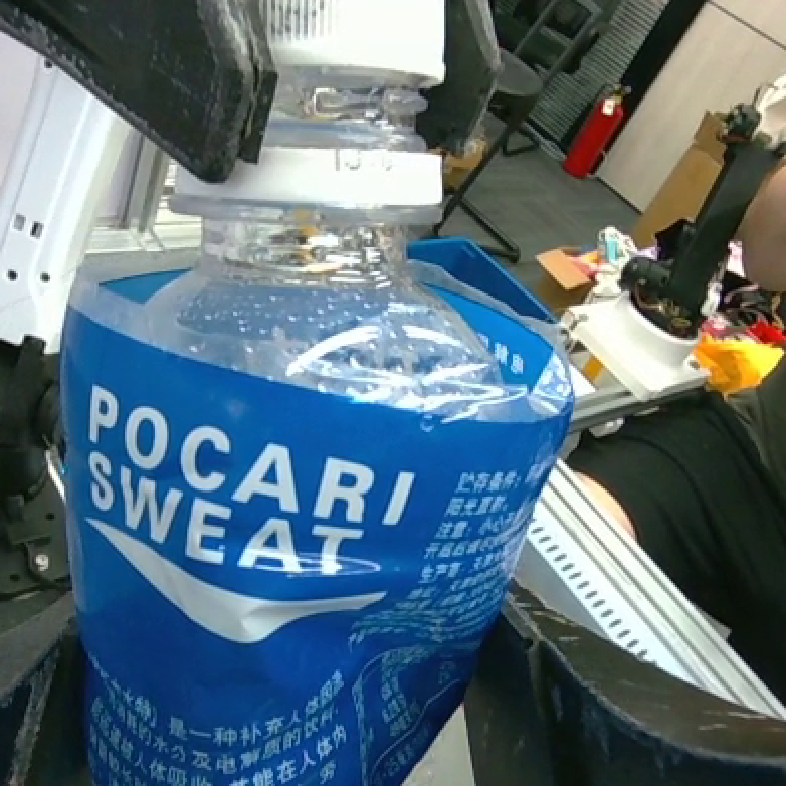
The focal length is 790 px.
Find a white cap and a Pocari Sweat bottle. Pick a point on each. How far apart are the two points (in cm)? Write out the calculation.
White cap: at (376, 23), depth ≈ 8.0 cm
Pocari Sweat bottle: at (310, 457), depth ≈ 7.3 cm
Difference across the image ≈ 4.5 cm
Depth difference = 8.0 - 7.3 = 0.7 cm
Straight-line distance = √(difference across the image² + depth difference²) = √(4.5² + 0.7²) = 4.6 cm
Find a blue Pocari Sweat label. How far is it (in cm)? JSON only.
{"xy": [292, 555], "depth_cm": 7.7}
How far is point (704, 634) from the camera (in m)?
0.734
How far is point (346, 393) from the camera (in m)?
0.072
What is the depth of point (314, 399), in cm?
7.2
